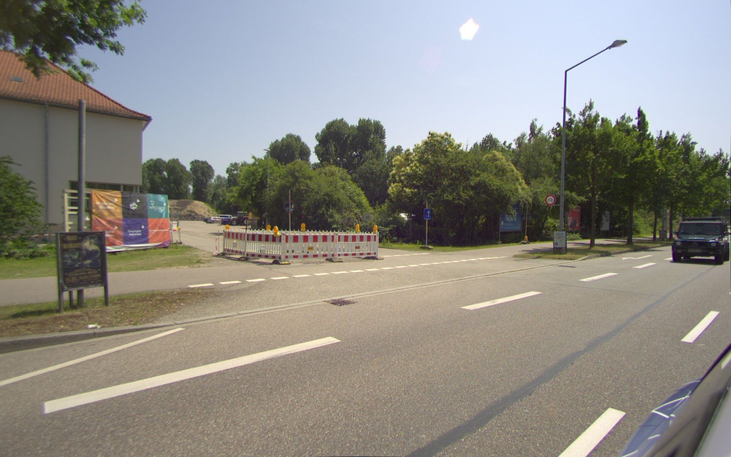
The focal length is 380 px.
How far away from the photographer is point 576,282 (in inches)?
404

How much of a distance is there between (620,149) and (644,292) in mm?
17499

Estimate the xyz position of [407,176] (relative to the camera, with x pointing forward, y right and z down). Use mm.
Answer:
(30366, 3728, -3715)

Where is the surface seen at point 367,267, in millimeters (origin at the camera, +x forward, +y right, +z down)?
(12834, 240, 1417)

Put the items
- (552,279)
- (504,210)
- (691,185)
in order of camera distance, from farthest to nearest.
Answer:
(691,185) → (504,210) → (552,279)

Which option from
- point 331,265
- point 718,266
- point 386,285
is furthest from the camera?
point 718,266

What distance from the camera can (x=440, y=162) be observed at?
28.1 metres

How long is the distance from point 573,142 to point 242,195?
3020 centimetres

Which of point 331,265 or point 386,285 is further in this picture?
point 331,265

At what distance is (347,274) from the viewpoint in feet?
36.3

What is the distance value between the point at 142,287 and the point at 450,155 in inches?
931

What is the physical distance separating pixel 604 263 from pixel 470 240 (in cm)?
1489

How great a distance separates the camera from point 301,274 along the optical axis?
1084 cm

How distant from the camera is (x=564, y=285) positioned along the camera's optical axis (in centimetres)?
979

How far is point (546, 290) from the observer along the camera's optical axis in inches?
351

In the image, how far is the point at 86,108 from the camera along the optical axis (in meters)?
6.16

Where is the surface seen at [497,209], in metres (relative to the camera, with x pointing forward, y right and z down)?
(29.27, 10.62, -1.07)

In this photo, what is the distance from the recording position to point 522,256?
60.4 feet

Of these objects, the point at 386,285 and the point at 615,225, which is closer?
the point at 386,285

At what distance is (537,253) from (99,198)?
795 inches

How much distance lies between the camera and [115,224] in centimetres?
1611

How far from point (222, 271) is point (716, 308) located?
11.4m
